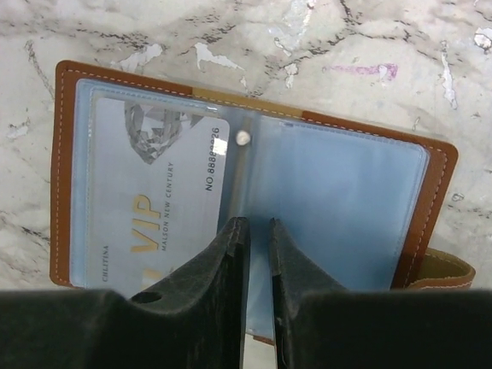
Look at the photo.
<question>If you want to line up with the card holder at (161, 172), is it a left or a right move?</question>
<answer>left</answer>
<question>How far to the side of the end effector does the pale VIP card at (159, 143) lie?</question>
<answer>4.0cm to the left</answer>
